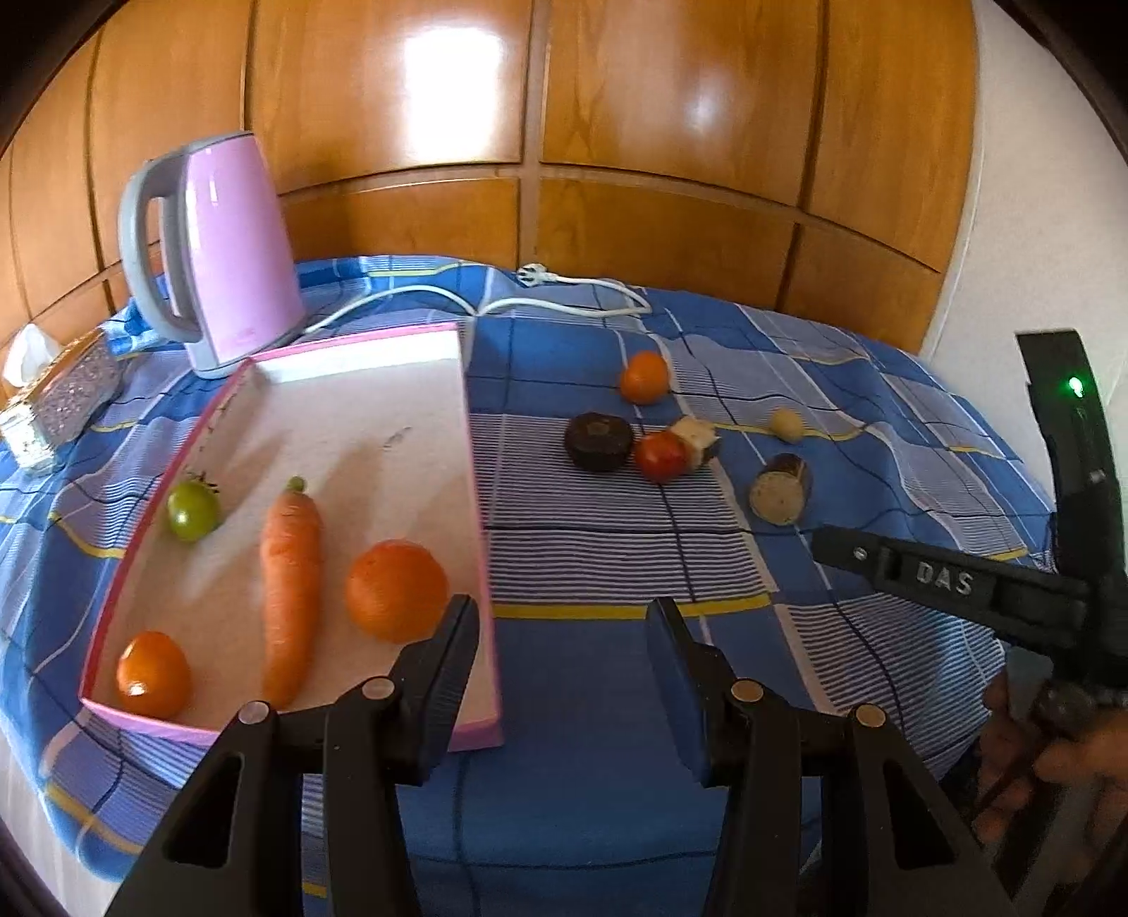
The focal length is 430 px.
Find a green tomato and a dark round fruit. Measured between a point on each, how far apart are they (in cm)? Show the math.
Green tomato: at (194, 504), depth ~ 16.5 cm
Dark round fruit: at (597, 441), depth ~ 23.8 cm
Offset across the image ~ 21.3 cm
Depth offset = 23.8 - 16.5 = 7.3 cm
Distance = sqrt(offset across the image**2 + depth offset**2) = sqrt(21.3**2 + 7.3**2) = 22.5 cm
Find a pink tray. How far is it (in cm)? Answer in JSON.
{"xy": [366, 415], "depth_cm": 26.5}
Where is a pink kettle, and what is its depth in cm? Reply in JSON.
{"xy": [225, 246], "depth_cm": 24.9}
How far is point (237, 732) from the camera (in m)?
0.05
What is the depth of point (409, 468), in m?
0.23
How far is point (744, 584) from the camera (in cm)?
19.0
